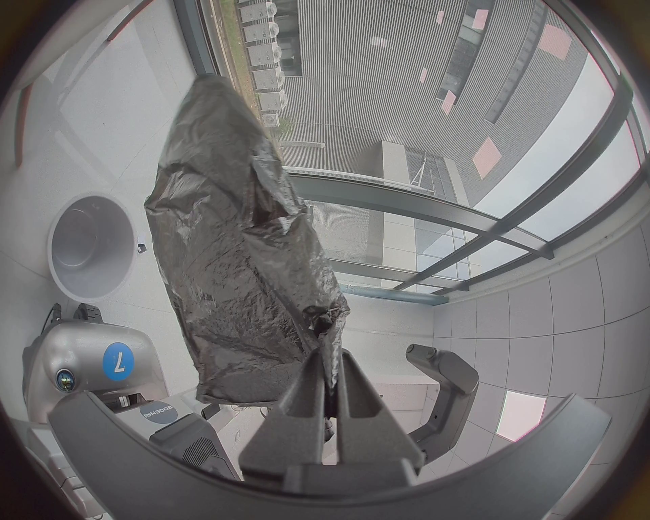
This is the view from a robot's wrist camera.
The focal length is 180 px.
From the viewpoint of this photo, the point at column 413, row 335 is 11 ft away.
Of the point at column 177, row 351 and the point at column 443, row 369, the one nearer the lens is the point at column 443, row 369.
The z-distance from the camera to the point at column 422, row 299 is 10 ft.
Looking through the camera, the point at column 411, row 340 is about 11 ft away.
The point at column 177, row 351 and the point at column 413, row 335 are 13 ft apart.
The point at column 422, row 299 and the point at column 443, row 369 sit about 11 ft from each other.
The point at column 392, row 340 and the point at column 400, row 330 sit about 1 ft from each other.
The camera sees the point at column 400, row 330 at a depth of 11 ft.
